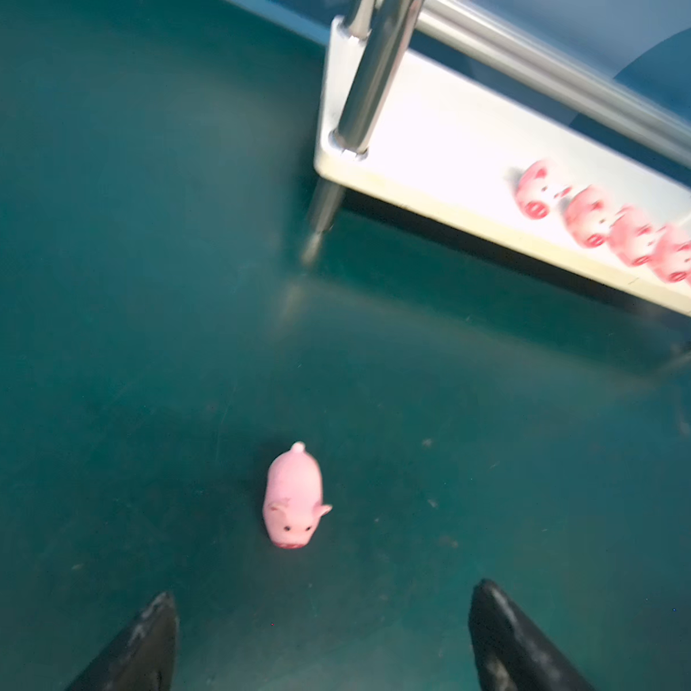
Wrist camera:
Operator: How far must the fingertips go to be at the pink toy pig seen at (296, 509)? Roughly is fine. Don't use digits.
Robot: ten centimetres
